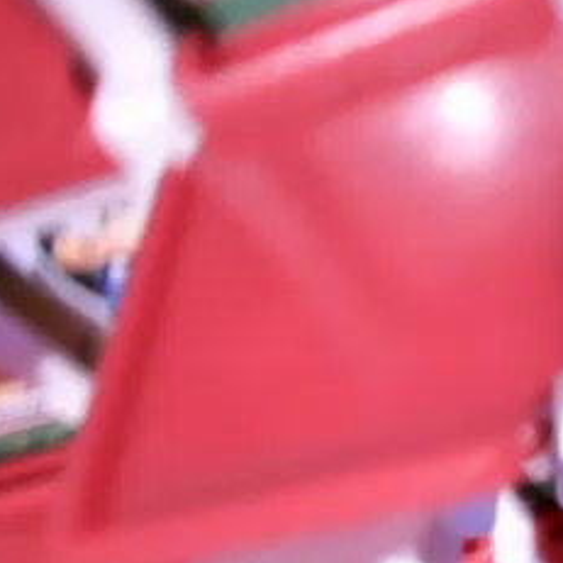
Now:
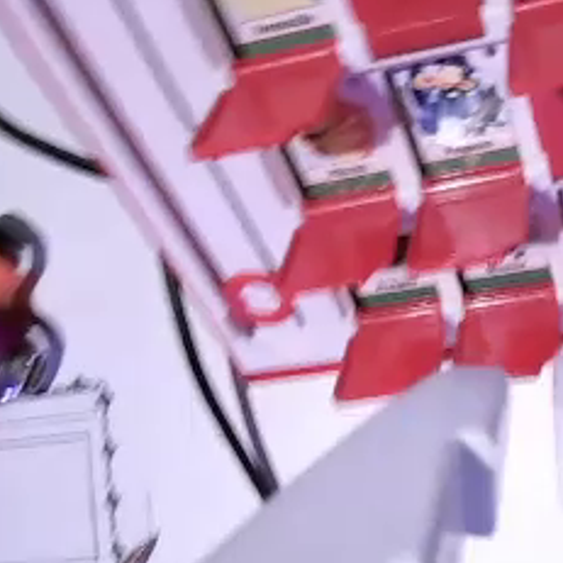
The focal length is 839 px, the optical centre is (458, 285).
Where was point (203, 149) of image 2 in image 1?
out of view
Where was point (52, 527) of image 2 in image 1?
out of view
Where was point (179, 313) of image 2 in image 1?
out of view
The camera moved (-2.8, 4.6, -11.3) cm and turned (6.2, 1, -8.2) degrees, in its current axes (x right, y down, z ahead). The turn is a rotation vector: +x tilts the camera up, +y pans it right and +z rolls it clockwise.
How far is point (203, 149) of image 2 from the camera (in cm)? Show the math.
In image 1: out of view, so can't triangulate
Depth ≈ 16.0 cm
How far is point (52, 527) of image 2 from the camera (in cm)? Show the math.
In image 1: out of view, so can't triangulate
Depth ≈ 27.5 cm
